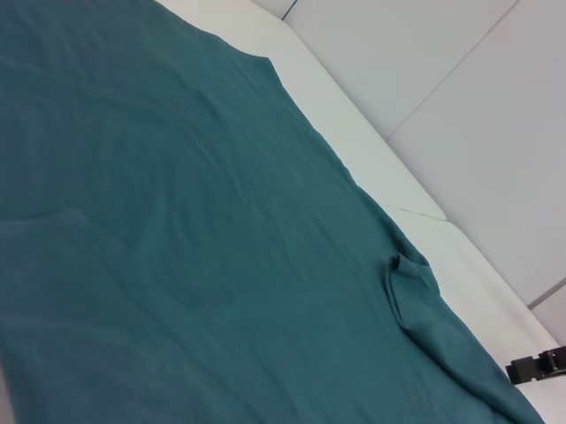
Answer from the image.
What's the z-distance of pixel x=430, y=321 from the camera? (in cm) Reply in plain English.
Pixel x=430, y=321 has a depth from the camera of 52.1 cm.

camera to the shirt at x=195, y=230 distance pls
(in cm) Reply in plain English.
In this image, the depth of the shirt at x=195, y=230 is roughly 37.6 cm.

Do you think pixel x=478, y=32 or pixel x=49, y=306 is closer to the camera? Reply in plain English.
Between pixel x=478, y=32 and pixel x=49, y=306, the one more in the foreground is pixel x=49, y=306.

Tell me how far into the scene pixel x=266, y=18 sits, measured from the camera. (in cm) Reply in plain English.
Pixel x=266, y=18 is at a depth of 103.9 cm.

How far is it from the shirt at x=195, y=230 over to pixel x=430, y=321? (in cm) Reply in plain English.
The segment joining the shirt at x=195, y=230 and pixel x=430, y=321 has a length of 26.7 cm.

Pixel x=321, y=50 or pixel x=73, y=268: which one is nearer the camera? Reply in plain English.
Measured from the camera, the closer of pixel x=321, y=50 and pixel x=73, y=268 is pixel x=73, y=268.

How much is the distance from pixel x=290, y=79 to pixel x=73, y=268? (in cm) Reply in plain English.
Measured in 3D, the distance from pixel x=290, y=79 to pixel x=73, y=268 is 63.0 cm.

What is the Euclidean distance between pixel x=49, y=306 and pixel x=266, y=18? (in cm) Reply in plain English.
The 3D distance between pixel x=49, y=306 and pixel x=266, y=18 comes to 89.7 cm.

